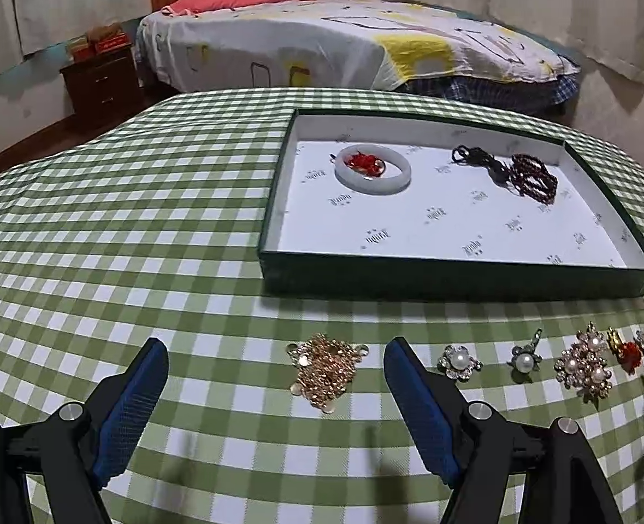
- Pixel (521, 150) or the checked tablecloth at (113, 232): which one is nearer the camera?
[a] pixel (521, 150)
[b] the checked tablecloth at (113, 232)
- [b] the checked tablecloth at (113, 232)
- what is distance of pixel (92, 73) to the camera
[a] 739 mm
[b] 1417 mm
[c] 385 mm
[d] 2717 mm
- [b] 1417 mm
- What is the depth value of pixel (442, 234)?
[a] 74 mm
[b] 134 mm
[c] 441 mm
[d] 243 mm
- [d] 243 mm
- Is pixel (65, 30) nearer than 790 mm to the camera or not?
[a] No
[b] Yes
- [a] No
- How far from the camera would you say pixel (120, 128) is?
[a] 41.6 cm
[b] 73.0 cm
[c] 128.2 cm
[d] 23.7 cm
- [a] 41.6 cm
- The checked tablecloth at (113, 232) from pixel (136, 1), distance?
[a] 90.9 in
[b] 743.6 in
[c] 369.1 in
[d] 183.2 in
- [a] 90.9 in
